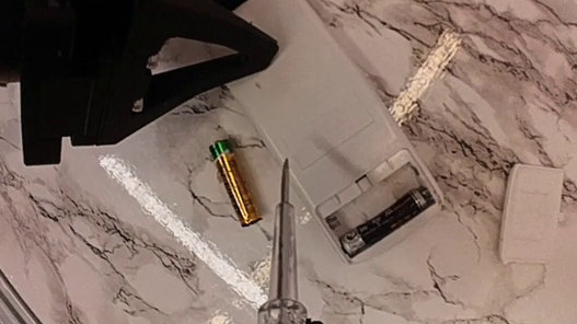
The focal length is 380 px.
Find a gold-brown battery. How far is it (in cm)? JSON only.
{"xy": [221, 151], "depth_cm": 18.2}
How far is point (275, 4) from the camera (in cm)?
16.9
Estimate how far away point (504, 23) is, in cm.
16.2
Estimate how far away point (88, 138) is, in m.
0.121
